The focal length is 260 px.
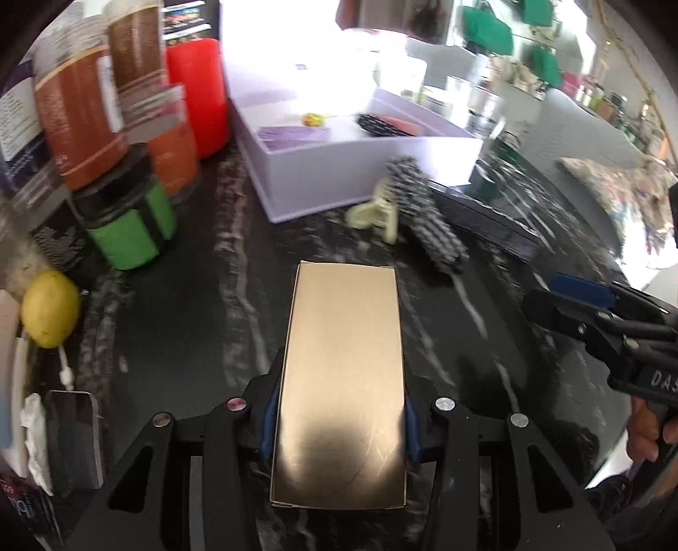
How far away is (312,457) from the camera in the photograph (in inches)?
2.77

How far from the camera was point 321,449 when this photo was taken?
7.2 centimetres

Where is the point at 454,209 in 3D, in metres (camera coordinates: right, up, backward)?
(0.097, 0.065, -0.196)

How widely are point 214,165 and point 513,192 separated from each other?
37.2cm

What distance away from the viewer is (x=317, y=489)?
0.212 ft

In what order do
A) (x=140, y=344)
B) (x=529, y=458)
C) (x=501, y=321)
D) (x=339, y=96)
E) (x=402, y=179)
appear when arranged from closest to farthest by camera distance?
(x=529, y=458) < (x=140, y=344) < (x=501, y=321) < (x=402, y=179) < (x=339, y=96)

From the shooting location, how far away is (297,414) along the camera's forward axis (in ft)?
0.26

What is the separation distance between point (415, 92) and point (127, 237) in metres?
0.57

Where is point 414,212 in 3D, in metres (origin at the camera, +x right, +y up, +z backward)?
(0.054, 0.053, -0.174)

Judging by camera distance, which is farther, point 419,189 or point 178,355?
point 419,189

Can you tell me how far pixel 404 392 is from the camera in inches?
3.38

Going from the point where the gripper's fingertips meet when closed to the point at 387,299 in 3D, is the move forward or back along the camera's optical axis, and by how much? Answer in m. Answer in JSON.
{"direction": "back", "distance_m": 0.023}

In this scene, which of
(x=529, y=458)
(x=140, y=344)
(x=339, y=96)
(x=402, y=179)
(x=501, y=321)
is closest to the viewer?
(x=529, y=458)

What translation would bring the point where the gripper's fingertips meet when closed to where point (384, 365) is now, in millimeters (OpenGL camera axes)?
(17, 6, 40)

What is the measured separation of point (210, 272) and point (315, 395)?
123mm

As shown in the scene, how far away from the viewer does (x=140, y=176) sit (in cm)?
12.5

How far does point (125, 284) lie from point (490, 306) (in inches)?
10.75

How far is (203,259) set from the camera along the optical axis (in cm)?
17.0

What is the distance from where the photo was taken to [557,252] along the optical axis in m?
0.21

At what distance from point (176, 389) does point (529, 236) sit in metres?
0.28

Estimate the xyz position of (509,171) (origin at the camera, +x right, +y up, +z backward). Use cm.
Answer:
(26.7, 17.9, -30.9)

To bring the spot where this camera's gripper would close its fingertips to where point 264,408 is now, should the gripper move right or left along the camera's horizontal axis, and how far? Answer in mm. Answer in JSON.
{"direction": "left", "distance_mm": 24}

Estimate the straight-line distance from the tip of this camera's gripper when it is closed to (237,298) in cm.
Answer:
7.1

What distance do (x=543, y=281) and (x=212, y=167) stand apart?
0.36m

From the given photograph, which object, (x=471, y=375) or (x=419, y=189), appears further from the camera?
(x=419, y=189)

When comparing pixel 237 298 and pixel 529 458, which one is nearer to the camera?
pixel 529 458

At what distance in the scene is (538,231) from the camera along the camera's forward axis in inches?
8.85
